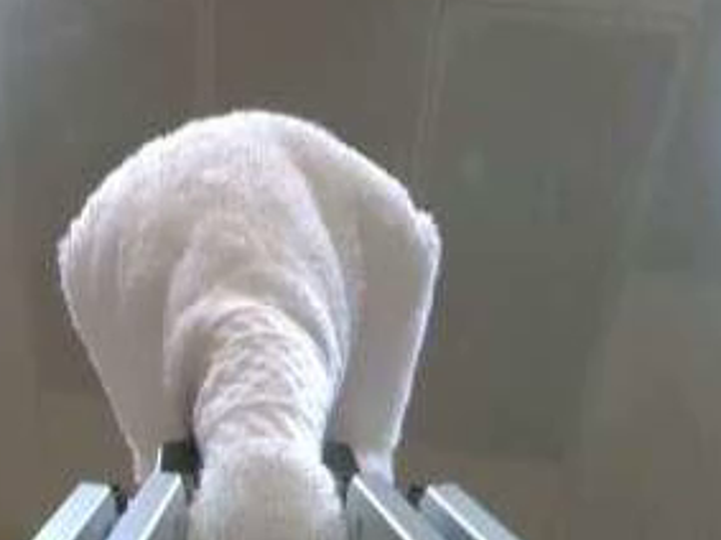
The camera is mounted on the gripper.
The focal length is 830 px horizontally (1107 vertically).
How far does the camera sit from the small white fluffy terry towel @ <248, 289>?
0.196 meters.
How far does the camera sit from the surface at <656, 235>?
1.036 meters.
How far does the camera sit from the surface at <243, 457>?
0.170 meters.
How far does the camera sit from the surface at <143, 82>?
0.925 meters.
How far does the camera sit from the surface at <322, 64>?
0.922 meters.
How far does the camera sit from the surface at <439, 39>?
0.912 meters.
